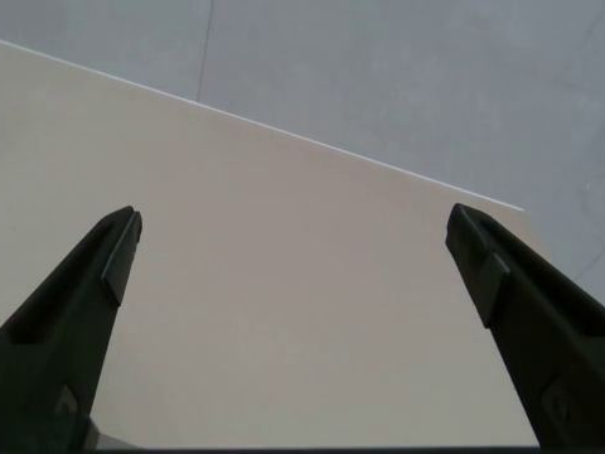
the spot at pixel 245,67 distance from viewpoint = 0.633 m.
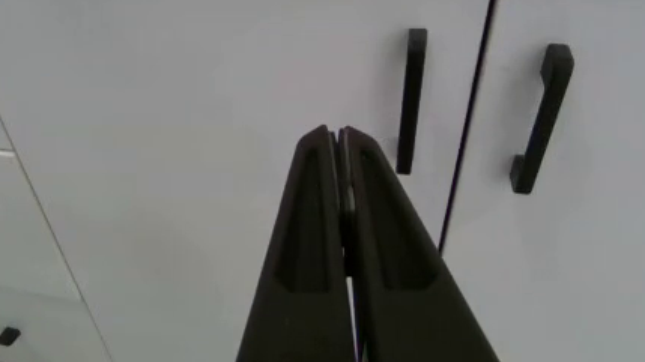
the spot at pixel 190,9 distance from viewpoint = 0.326 m.
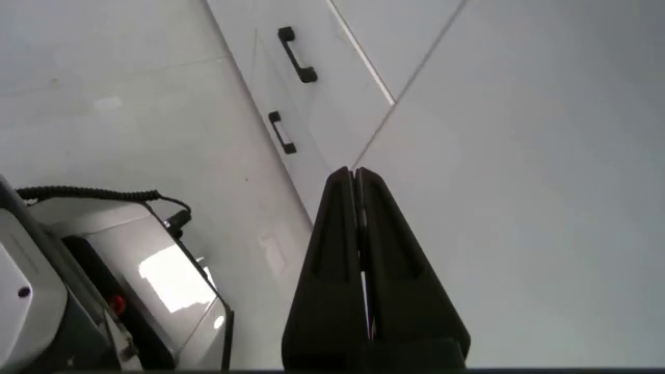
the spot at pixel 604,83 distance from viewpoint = 0.194 m.
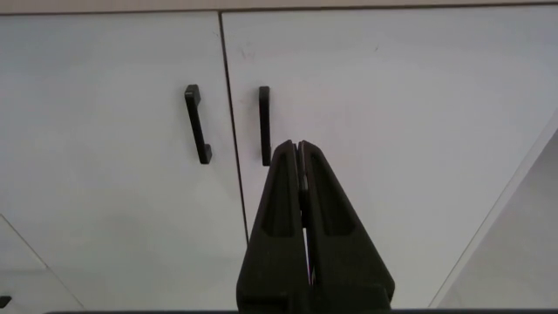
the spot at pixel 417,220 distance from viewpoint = 0.494 m.
